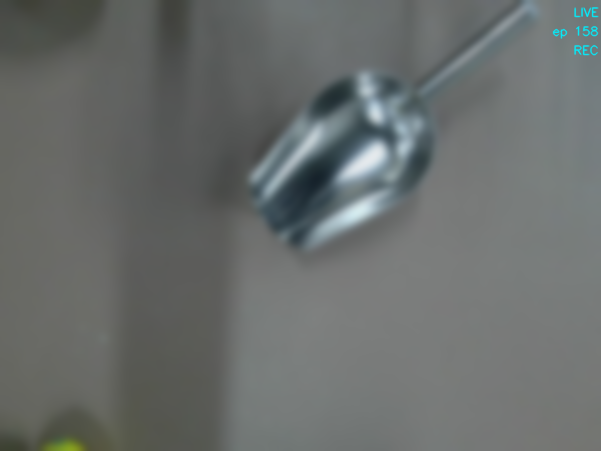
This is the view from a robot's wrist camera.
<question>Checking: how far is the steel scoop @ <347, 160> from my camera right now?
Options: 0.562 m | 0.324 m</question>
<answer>0.324 m</answer>
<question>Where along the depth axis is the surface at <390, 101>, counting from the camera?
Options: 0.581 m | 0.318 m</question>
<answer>0.318 m</answer>
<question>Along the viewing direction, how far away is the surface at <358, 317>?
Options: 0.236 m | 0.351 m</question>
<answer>0.351 m</answer>
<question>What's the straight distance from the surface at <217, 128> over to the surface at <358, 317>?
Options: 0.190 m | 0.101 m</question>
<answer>0.190 m</answer>
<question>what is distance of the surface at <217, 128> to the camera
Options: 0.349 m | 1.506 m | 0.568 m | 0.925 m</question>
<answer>0.349 m</answer>
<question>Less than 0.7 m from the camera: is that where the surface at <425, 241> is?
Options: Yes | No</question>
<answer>Yes</answer>
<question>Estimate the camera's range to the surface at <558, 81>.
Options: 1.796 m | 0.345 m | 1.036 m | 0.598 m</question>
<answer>0.345 m</answer>
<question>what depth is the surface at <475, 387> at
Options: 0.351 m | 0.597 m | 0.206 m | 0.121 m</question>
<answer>0.351 m</answer>
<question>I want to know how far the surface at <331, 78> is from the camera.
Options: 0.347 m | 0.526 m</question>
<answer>0.347 m</answer>
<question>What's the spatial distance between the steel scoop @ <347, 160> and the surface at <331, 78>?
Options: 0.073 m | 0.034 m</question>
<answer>0.073 m</answer>
